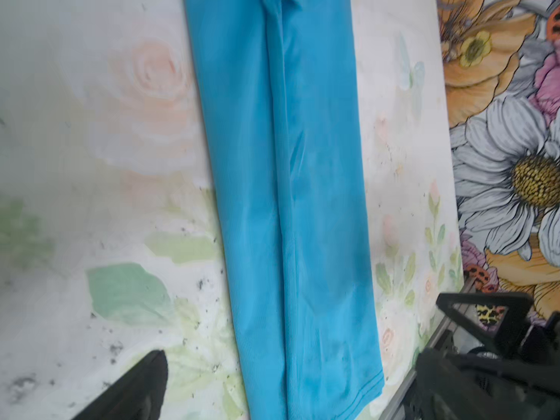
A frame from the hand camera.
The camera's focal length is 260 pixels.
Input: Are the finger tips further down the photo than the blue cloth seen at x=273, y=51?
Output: Yes.
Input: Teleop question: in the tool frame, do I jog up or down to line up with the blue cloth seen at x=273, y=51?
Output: Move the gripper up.
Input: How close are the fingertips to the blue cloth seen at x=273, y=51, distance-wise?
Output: Estimated at 215 millimetres.
